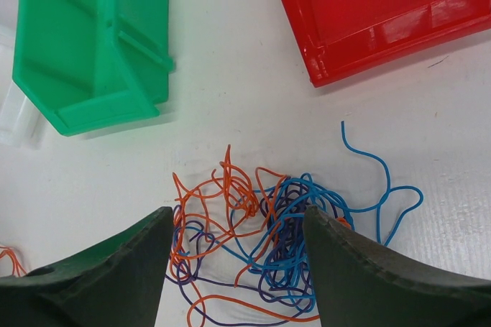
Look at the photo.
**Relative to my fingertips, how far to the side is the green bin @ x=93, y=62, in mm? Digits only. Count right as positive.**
-163

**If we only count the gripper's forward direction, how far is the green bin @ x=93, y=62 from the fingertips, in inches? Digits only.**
9.2

